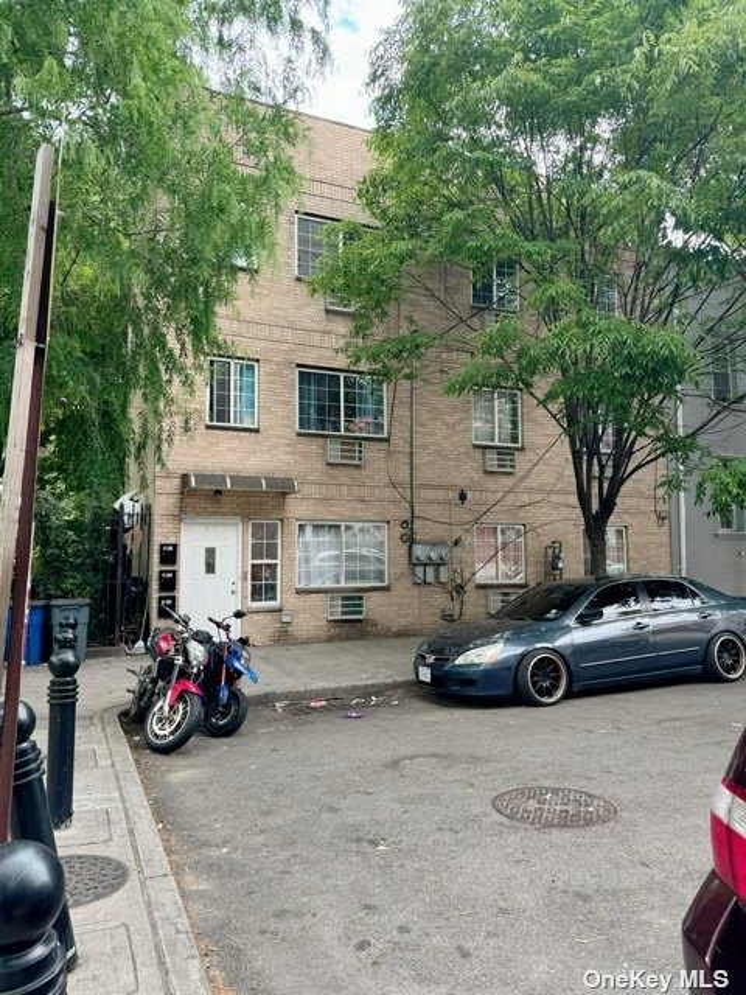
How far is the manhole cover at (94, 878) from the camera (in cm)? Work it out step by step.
Opposite edges: (64, 872), (129, 872)
True size ≈ 35.5 cm
Size in the image = 129 − 64 = 65 px
Focal length ≈ 720 px
Distance from the camera = focal length × true size ÷ size in the image = 720 × 35.5 ÷ 65 = 393.2 cm
